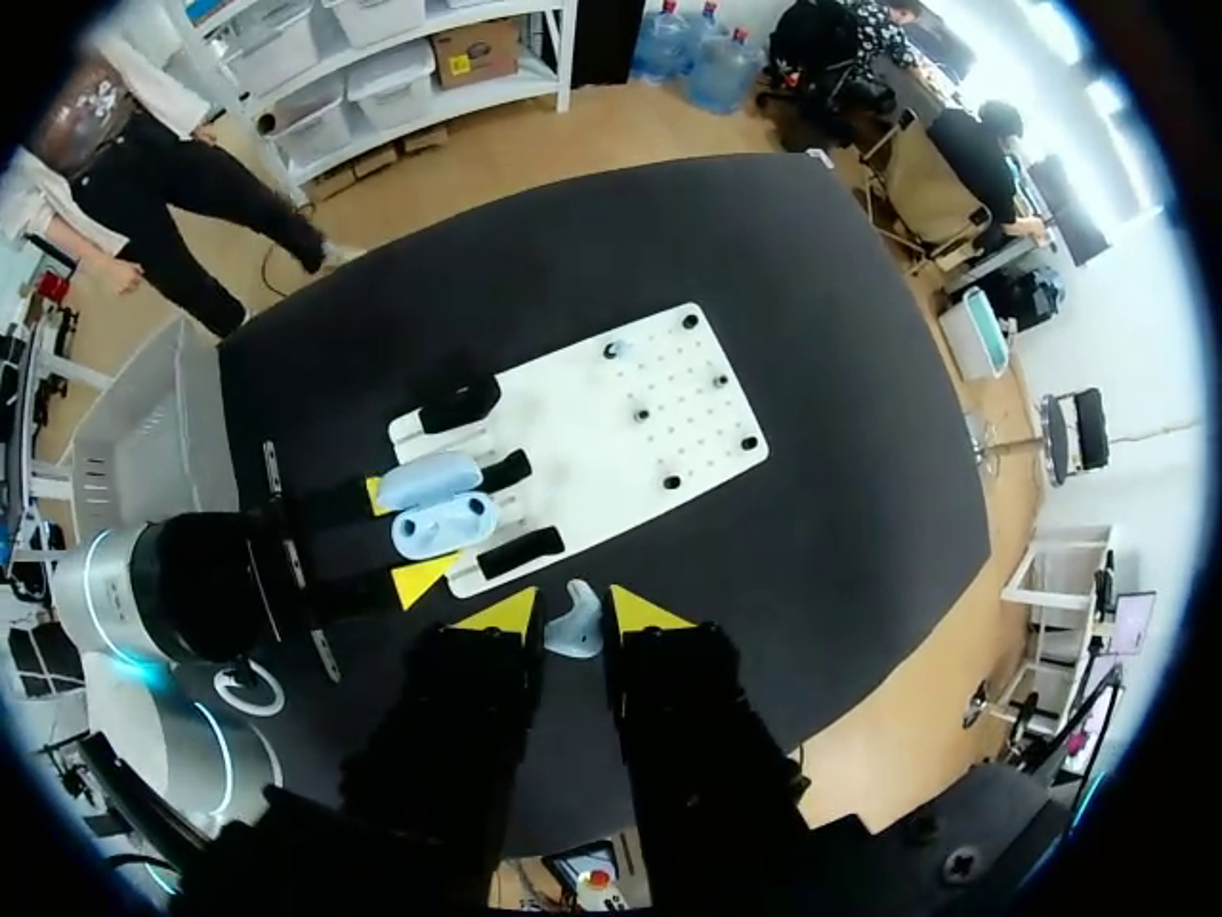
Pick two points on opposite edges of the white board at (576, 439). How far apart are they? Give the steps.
Physical size ≈ 15.7 cm
Endpoints: (541, 358), (617, 534)
Size in pixels = √((617 − 541)² + (534 − 358)²) = 192 px
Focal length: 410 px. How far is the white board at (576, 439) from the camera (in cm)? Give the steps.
Depth = focal length × physical size ÷ size in pixels = 410 × 15.7 ÷ 192 = 33.5 cm
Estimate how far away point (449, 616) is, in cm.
29.8
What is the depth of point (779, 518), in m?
0.338
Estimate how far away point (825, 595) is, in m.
0.333
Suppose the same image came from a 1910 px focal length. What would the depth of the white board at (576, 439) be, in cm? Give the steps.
Depth = focal length × physical size ÷ size in pixels = 1910 × 15.7 ÷ 192 = 156.2 cm
